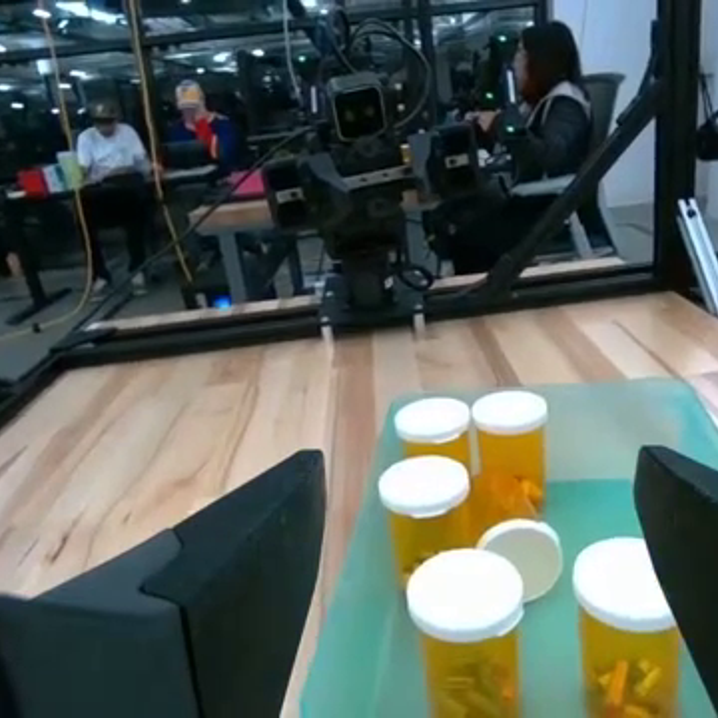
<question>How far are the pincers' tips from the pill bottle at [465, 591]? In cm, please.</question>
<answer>approx. 15.7 cm</answer>
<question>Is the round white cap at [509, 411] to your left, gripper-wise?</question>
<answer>no</answer>
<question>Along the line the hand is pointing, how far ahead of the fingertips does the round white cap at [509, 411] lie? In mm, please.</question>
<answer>approx. 263 mm</answer>
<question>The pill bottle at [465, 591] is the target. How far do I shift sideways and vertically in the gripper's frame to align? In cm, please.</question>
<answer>right 0.4 cm; down 11.2 cm</answer>
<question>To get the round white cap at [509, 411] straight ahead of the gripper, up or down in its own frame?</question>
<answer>down</answer>
